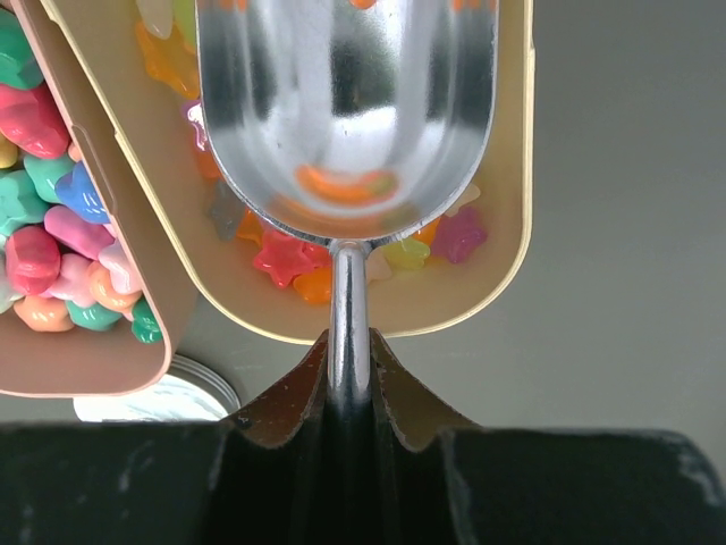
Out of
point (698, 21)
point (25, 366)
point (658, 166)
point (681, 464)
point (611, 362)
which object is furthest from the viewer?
point (611, 362)

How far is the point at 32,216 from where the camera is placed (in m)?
0.151

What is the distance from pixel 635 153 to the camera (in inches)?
6.05

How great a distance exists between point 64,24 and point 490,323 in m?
0.181

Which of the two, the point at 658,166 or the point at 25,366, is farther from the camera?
the point at 25,366

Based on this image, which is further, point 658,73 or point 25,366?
point 25,366

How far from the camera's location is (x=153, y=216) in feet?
0.472

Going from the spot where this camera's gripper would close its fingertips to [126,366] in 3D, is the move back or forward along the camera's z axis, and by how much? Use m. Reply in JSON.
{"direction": "forward", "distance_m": 0.032}

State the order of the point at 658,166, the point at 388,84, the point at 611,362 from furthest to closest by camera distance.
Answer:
1. the point at 611,362
2. the point at 658,166
3. the point at 388,84

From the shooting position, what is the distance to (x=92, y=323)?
186 millimetres

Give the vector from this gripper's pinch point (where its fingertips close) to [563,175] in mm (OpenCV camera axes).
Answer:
(76, -56, 10)

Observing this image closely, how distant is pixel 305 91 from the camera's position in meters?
0.104

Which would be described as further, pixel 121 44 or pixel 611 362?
pixel 611 362

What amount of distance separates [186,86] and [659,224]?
0.175m

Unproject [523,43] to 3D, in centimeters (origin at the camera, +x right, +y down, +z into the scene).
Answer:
(3.6, -5.3, 10.0)

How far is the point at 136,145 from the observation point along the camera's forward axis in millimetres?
111

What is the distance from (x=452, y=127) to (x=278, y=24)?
1.82 inches

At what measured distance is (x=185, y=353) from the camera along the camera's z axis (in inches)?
8.74

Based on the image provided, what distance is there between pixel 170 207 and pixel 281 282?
44 millimetres

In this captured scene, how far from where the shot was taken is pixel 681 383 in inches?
9.01

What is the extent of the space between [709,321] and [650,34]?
0.454 feet

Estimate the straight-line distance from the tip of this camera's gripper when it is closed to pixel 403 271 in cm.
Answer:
2.8

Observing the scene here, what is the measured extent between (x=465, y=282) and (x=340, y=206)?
0.162 ft

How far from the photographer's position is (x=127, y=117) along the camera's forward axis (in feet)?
0.357

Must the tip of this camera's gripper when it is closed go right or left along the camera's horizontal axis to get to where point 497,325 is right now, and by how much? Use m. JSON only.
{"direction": "right", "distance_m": 0.066}

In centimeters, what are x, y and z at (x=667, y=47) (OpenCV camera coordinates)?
(9.2, -6.9, 13.3)

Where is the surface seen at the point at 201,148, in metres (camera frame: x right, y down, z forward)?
(-0.050, -0.039, 0.136)
